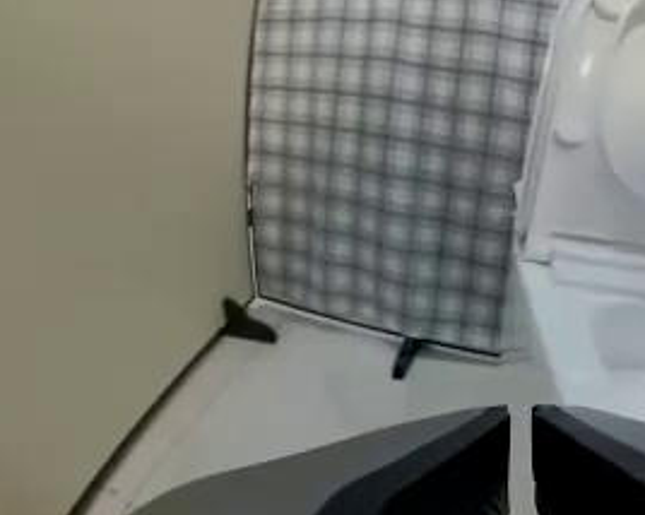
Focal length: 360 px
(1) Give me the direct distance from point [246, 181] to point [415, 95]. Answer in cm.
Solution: It comes to 50.2 cm.
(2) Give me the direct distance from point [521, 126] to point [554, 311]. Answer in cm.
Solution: It comes to 45.0 cm.
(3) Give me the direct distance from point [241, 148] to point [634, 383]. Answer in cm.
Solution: It comes to 96.3 cm.
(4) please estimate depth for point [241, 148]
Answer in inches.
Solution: Close to 37.9 in.
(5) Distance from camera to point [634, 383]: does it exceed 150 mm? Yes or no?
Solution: yes
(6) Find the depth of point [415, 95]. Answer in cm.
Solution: I'd estimate 69.6 cm.
